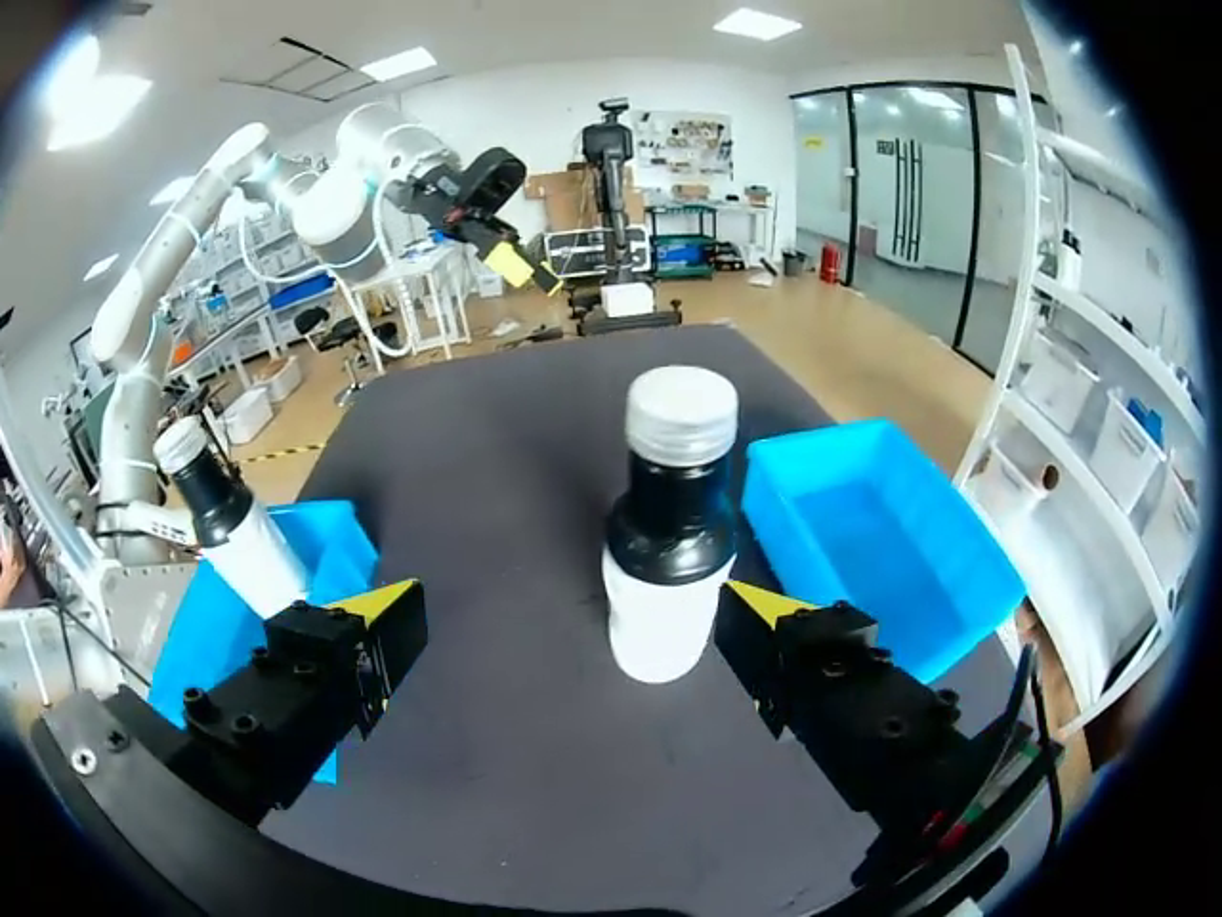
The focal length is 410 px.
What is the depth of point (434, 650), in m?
0.262
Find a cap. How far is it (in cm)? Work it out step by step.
Pixel: (680, 425)
Edge pixels: (627, 416), (736, 416)
Apparent size = 736 - 627 = 109 px
Real size ≈ 3.8 cm
Distance from the camera = focal length * real size / apparent size = 410 * 3.8 / 109 = 14.3 cm
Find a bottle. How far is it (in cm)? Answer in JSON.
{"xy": [669, 554], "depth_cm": 15.9}
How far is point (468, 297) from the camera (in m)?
3.830
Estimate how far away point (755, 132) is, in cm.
333.6
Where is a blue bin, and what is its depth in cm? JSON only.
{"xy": [860, 520], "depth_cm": 31.1}
